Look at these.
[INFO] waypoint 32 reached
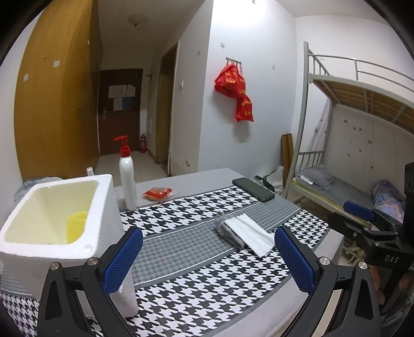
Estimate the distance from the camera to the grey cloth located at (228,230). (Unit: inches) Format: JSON {"answer_in": 12.9}
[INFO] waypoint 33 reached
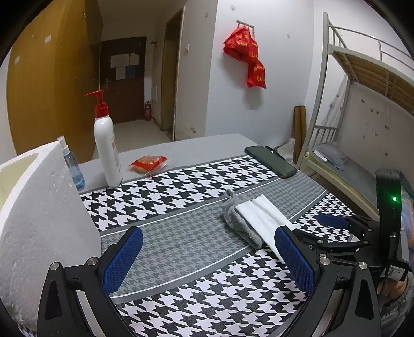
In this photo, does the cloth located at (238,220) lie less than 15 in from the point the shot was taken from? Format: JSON {"answer": true}
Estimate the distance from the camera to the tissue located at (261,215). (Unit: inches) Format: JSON {"answer_in": 9.6}
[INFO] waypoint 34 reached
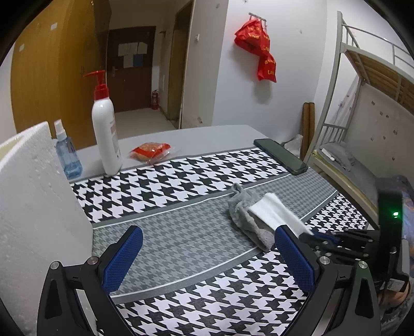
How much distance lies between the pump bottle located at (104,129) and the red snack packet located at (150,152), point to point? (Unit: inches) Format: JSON {"answer_in": 4.3}
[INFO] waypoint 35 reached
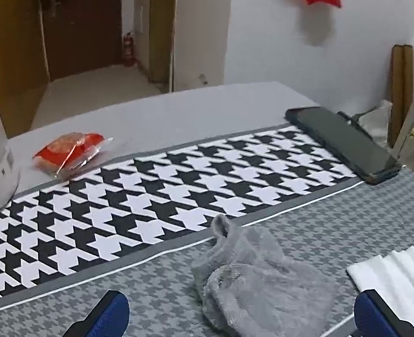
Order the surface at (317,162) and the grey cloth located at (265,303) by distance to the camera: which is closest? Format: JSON {"answer": "grey cloth located at (265,303)"}
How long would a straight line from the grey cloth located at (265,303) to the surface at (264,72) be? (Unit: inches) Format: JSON {"answer_in": 53.0}
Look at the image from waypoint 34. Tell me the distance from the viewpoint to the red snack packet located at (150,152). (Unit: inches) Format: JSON {"answer_in": 12.1}
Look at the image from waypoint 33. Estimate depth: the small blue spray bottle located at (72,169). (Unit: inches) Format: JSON {"answer_in": 9.9}
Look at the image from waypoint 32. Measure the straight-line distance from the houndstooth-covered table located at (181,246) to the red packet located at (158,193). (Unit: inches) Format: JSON {"answer_in": 7.7}
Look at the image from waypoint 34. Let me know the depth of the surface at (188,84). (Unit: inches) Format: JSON {"answer_in": 63.0}
